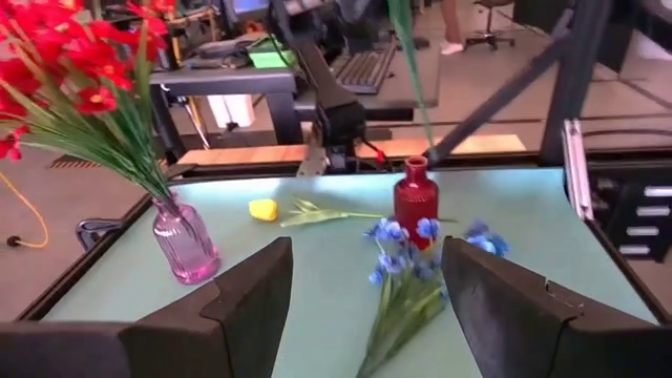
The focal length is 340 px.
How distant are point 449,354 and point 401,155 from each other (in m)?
0.399

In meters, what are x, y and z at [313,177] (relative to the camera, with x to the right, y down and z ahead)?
(-0.045, -0.025, 0.604)

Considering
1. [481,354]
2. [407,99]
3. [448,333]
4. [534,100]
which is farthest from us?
[534,100]

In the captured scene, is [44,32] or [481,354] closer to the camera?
[481,354]

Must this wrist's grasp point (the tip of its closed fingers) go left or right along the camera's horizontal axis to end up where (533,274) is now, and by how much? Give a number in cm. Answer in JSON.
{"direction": "right", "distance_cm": 3.5}

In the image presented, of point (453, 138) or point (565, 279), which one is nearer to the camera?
point (565, 279)

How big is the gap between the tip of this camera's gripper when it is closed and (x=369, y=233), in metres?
0.397

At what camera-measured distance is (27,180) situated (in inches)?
106.48

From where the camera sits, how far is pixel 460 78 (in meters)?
3.464

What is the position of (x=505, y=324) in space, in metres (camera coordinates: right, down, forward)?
(0.036, 0.029, 0.073)

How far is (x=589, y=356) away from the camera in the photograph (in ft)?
0.171

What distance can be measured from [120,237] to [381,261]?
446mm

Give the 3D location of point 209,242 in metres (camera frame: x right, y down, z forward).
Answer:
(-0.180, 0.069, 0.471)

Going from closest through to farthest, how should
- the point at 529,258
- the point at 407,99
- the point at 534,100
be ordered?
the point at 529,258 → the point at 407,99 → the point at 534,100

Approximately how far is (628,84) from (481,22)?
6.943 ft

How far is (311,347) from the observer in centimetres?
36.8

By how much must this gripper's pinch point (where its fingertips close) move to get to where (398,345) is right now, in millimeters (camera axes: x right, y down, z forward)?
(53, 143, 247)

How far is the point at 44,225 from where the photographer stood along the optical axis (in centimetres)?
214.4

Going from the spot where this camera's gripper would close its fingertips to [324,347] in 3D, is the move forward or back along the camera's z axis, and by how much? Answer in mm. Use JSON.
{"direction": "forward", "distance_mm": 256}

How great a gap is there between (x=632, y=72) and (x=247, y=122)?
11.498 ft

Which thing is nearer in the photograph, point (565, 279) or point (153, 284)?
point (565, 279)

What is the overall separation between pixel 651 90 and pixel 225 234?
141.23 inches

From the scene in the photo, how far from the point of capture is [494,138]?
70.4 centimetres

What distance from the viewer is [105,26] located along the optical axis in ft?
0.995

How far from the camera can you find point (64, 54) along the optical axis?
0.295m

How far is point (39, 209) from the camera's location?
2308 mm

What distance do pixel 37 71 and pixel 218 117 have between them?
303.7cm
